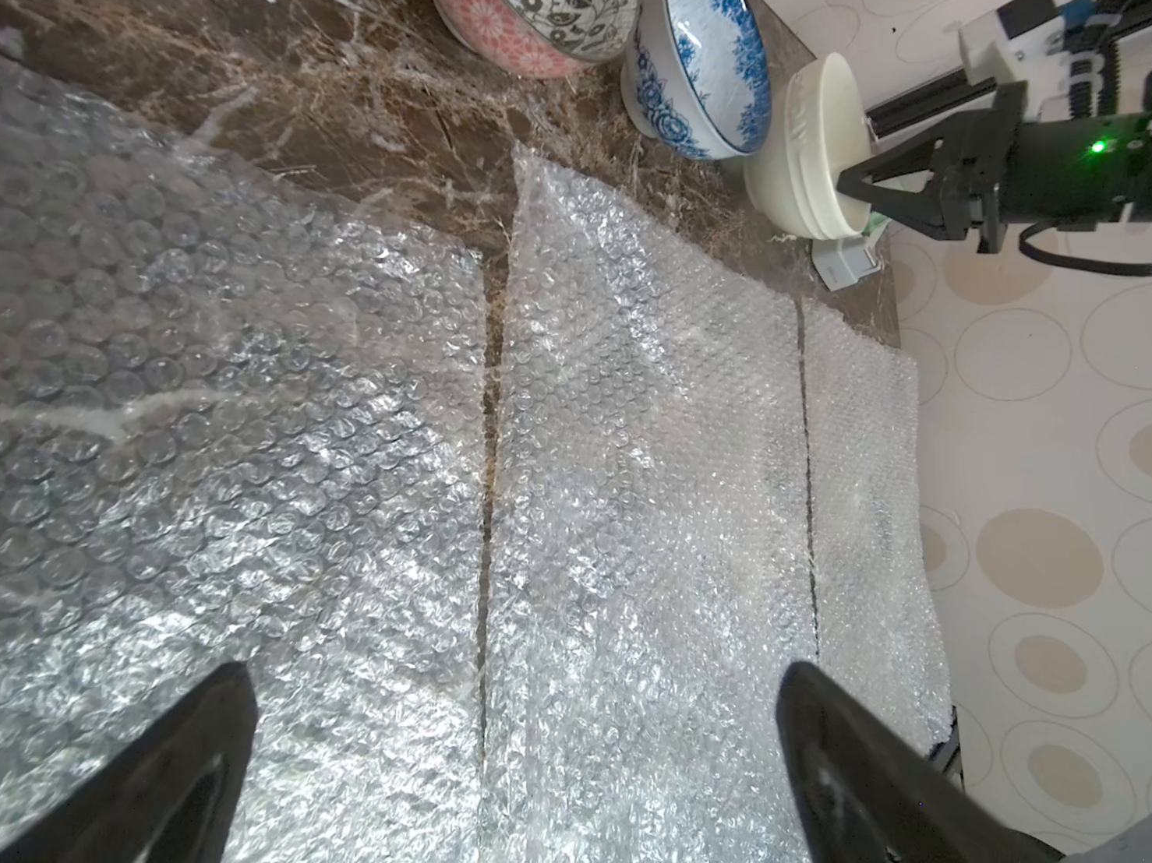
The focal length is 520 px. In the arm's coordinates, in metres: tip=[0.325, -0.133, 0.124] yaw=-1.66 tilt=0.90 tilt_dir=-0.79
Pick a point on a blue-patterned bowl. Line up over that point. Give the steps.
Blue-patterned bowl: pixel (674, 105)
Going straight down, the gripper lands at: (309, 600)
Error right in the picture ≈ 0.163 m
Error up in the picture ≈ 0.227 m
Picture right, in the arm's axes = (cos(yaw), sin(yaw)) = (cos(-1.66), sin(-1.66)) = (-0.089, -0.996)
Picture up, in the arm's axes = (-sin(yaw), cos(yaw)) = (0.996, -0.089)
Move = error right × picture right + error up × picture up = 0.163 × (-0.089, -0.996) + 0.227 × (0.996, -0.089) = (0.212, -0.183) m
Goal = tip + move = (0.325, -0.133) + (0.212, -0.183) = (0.537, -0.316) m
Length of the move = √(0.212² + (-0.183)²) = 0.280 m
Lined up before the move (within 0.02 m)? 0.280 ≥ 0.02, so no
